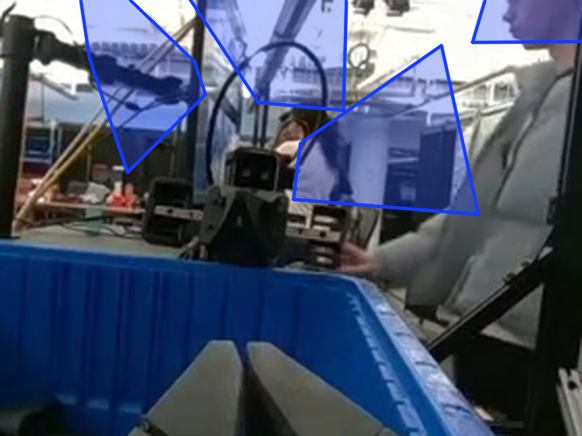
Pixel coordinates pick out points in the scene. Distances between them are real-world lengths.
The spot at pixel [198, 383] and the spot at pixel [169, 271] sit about 51.3 cm from each other.
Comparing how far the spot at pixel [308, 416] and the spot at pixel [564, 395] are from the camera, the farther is the spot at pixel [564, 395].
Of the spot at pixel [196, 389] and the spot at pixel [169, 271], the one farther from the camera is the spot at pixel [169, 271].
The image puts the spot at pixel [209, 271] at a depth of 58.4 cm.
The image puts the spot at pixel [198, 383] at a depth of 8.6 cm.
